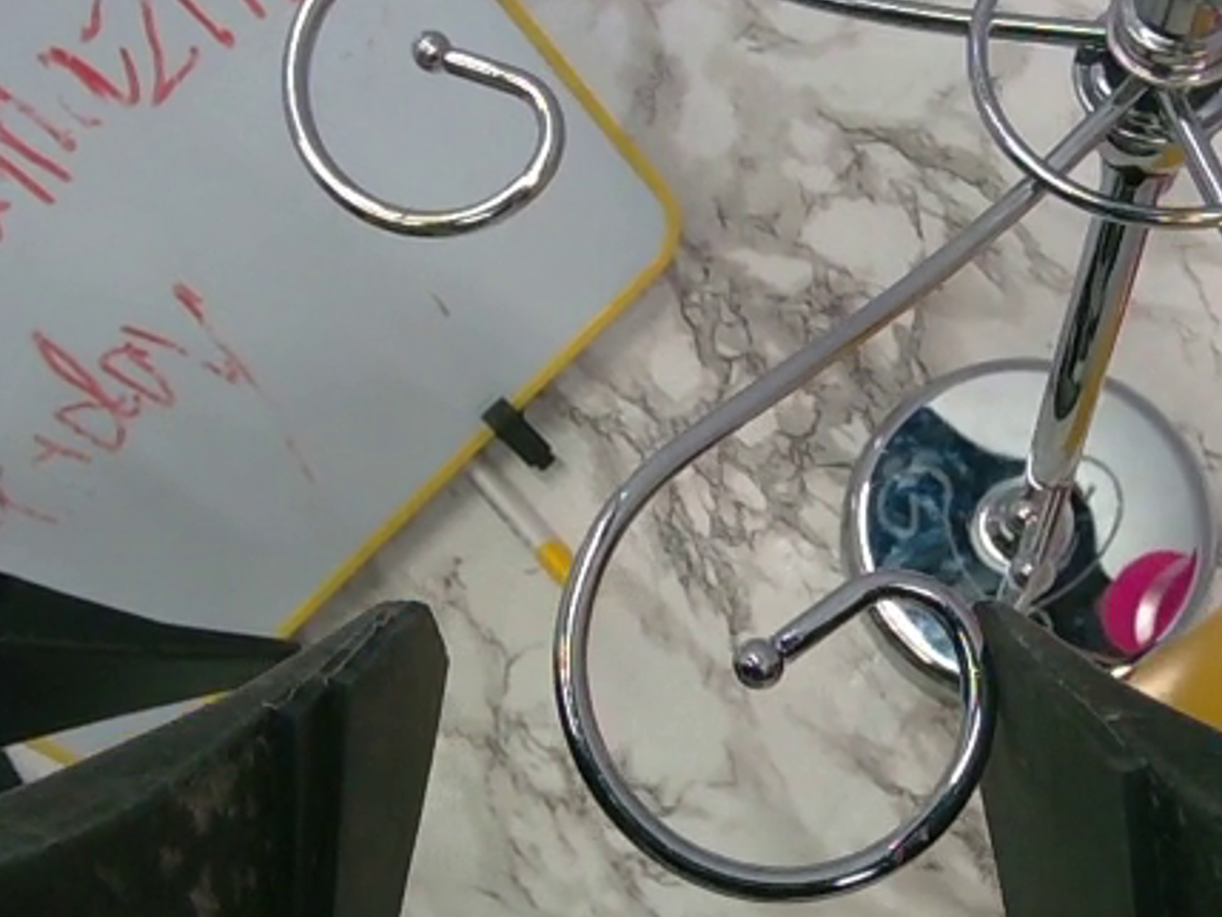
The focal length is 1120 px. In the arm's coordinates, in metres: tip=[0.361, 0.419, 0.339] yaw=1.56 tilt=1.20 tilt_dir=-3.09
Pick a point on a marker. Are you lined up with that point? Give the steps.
Marker: at (531, 525)
Where the gripper would land if lowered vertically: (870, 780)
Offset right in the image ≈ -0.141 m
Offset up in the image ≈ 0.111 m
Image right, in the arm's axes = (cos(yaw), sin(yaw)) = (cos(1.56), sin(1.56)) = (0.011, 1.000)
Image up, in the arm's axes = (-sin(yaw), cos(yaw)) = (-1.000, 0.011)
Move = offset right × image right + offset up × image up = -0.141 × (0.011, 1.000) + 0.111 × (-1.000, 0.011) = (-0.113, -0.140) m
Target = tip + move = (0.361, 0.419) + (-0.113, -0.140) = (0.248, 0.279) m
Length of the move = √((-0.113)² + (-0.140)²) = 0.180 m
Lined up (within 0.02 m)? 0.180 ≥ 0.02, so no
